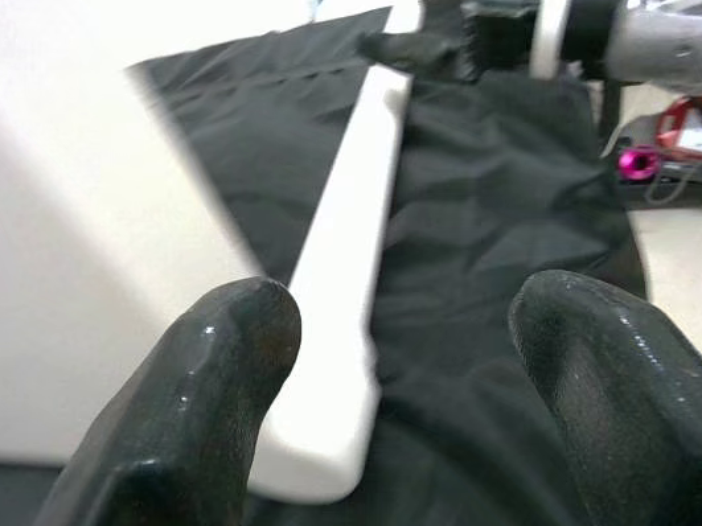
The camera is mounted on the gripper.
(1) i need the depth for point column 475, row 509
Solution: 17.6cm
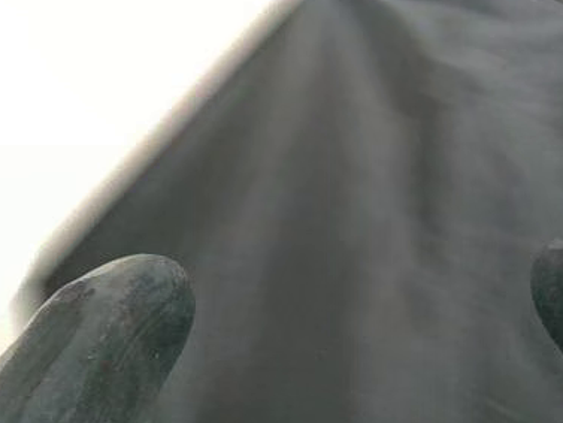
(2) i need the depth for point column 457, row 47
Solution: 37.0cm
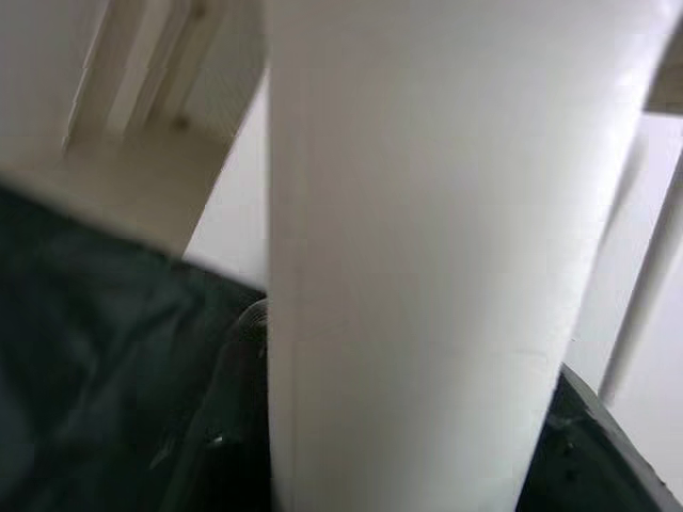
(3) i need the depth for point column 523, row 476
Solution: 6.3cm
